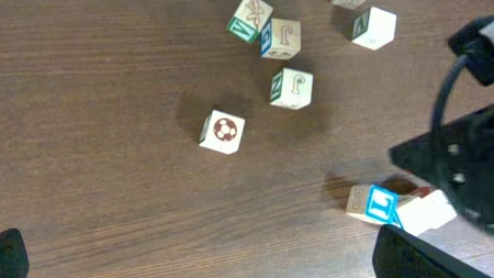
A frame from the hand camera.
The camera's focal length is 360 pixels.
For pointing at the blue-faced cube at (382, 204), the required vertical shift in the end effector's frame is down.
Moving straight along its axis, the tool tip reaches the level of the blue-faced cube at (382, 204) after 0.197m.
